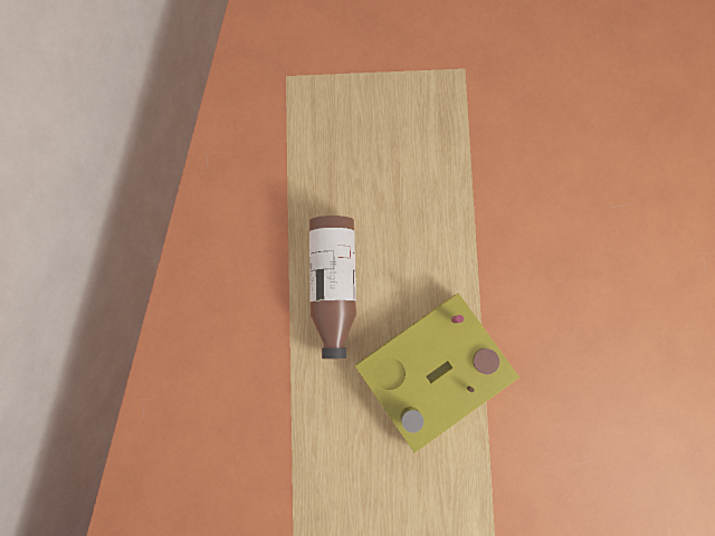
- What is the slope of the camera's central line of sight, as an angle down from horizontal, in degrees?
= 83
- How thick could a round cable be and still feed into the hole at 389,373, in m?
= 0.04
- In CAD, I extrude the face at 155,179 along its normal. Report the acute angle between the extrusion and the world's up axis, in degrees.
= 90
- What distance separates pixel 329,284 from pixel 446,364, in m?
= 0.18
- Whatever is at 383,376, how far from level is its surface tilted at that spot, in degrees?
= 1
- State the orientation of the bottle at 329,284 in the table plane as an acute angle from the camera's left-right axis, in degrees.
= 89
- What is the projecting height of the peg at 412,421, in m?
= 0.03
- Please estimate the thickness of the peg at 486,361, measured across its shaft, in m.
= 0.03
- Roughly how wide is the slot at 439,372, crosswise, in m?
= 0.01
